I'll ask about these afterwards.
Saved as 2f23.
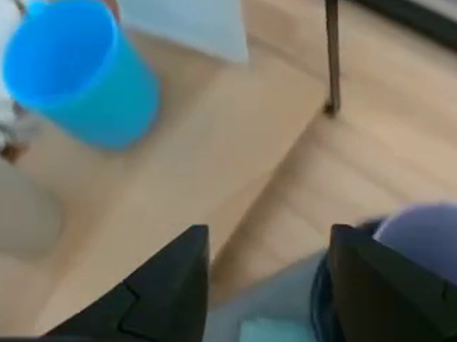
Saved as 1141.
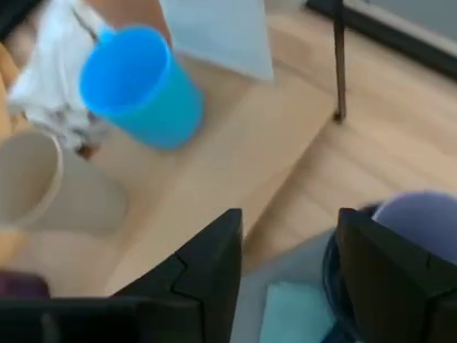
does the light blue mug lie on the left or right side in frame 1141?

Left.

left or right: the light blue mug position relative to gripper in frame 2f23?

Left.

